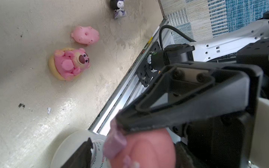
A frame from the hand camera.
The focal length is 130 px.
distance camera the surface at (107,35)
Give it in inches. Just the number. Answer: 12.1
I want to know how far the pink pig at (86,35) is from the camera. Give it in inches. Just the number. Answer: 9.3
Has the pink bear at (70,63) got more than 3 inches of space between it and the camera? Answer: Yep
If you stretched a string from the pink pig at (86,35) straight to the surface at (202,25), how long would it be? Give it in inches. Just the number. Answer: 22.9
